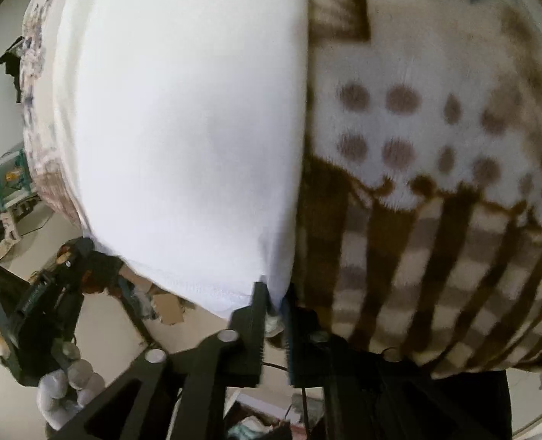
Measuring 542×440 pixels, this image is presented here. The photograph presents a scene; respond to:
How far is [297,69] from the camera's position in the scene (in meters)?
0.067

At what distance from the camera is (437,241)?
0.232ft

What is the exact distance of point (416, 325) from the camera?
0.088 meters

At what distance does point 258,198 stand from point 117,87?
0.115 m

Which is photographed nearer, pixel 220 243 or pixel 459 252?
pixel 459 252

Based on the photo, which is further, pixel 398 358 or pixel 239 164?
pixel 239 164

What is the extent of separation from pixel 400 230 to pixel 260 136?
0.206ft

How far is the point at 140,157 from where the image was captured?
0.120m

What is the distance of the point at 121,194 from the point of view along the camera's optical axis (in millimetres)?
145

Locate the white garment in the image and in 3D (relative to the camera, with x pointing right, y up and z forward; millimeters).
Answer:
(183, 123), at (-40, 45, 97)

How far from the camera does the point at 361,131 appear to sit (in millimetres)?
69

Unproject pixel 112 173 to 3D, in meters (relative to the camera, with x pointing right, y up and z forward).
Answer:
(-0.115, 0.035, 0.141)

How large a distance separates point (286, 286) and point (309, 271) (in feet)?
0.042

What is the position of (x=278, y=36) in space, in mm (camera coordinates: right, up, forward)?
(2, 64, 63)

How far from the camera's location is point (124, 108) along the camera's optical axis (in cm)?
10.9

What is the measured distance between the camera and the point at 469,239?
2.48 inches

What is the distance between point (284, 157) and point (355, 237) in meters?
0.040
